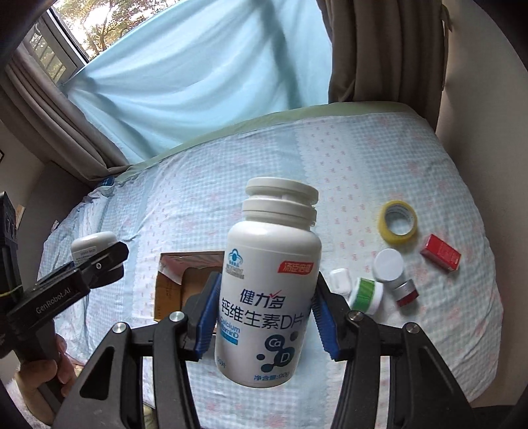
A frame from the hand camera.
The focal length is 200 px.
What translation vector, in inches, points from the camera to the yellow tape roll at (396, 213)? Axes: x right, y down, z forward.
(12.7, -1.2, 16.4)
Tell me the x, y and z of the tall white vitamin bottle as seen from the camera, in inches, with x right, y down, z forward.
(0.1, 0.5, 3.2)
